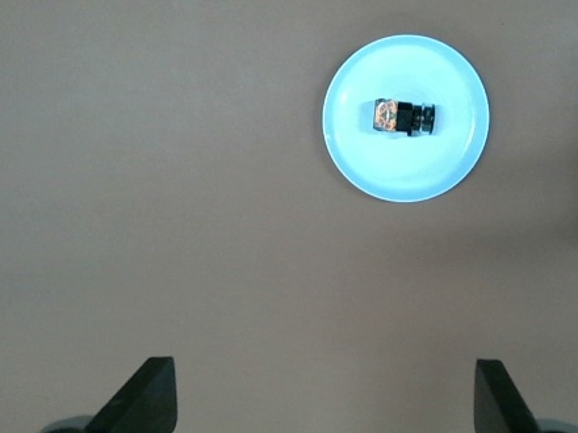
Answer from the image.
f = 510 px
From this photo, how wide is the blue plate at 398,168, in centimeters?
19 cm

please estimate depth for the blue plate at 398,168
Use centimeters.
59 cm

